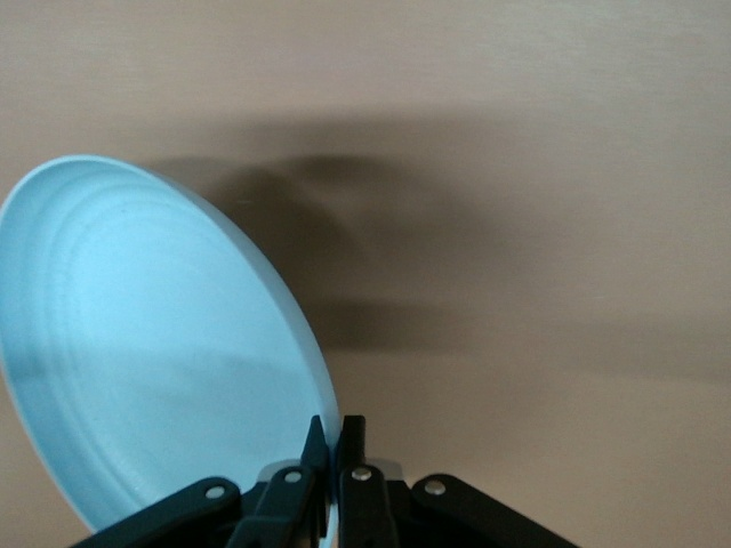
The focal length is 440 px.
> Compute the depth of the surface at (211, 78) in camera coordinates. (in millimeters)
213mm
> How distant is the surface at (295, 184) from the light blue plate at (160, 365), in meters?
0.110m
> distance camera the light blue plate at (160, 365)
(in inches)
8.3in
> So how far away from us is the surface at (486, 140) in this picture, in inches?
7.9in
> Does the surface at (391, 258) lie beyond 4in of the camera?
yes
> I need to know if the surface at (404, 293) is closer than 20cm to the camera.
no
